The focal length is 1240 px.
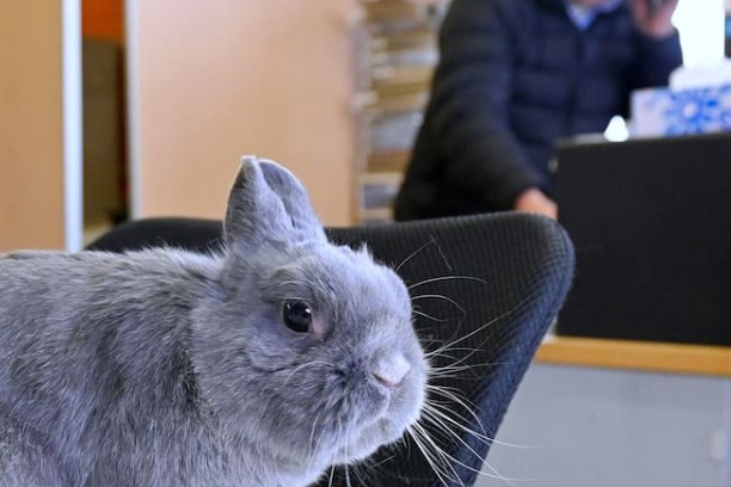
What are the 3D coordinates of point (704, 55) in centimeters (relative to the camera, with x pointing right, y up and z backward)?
(82, 45, -302)

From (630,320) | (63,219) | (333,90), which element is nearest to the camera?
(630,320)

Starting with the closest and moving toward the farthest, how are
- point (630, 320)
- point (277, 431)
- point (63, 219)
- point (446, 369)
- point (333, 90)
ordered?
point (277, 431) → point (446, 369) → point (630, 320) → point (63, 219) → point (333, 90)

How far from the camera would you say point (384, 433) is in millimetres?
617

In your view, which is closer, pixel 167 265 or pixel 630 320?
pixel 167 265

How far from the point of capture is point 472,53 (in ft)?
7.70

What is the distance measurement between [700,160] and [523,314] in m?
0.97

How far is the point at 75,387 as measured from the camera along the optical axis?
2.00 feet

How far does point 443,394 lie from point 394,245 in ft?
0.47

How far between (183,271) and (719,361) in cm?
112

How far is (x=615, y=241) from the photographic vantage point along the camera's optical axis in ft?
5.94

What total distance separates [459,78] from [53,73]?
75cm

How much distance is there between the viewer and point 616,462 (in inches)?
68.6

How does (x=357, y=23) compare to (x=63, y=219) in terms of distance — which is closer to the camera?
(x=63, y=219)

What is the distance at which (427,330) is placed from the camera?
88cm

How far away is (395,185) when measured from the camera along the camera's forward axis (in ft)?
9.62

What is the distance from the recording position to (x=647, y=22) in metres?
2.54

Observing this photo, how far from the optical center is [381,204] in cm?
298

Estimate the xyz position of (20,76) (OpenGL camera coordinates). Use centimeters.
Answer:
(-64, 31, -233)

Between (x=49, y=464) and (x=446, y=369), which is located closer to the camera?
(x=49, y=464)

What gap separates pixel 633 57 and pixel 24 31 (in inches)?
47.1

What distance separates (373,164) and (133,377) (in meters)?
2.41

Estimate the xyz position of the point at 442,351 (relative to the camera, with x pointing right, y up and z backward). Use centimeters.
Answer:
(5, -7, -77)
